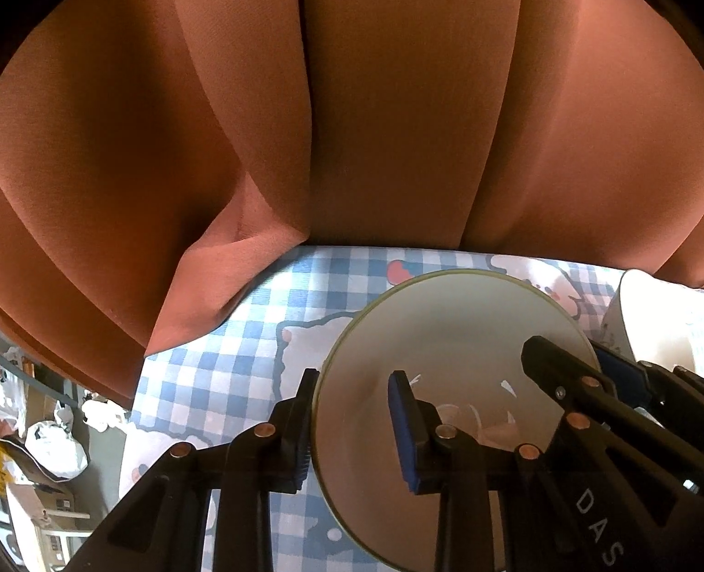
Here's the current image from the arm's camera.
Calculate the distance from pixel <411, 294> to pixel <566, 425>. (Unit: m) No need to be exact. 0.09m
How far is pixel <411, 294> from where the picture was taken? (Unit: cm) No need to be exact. 13cm
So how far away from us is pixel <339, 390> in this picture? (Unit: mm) 107mm
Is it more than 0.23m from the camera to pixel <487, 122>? No
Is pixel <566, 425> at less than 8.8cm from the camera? Yes
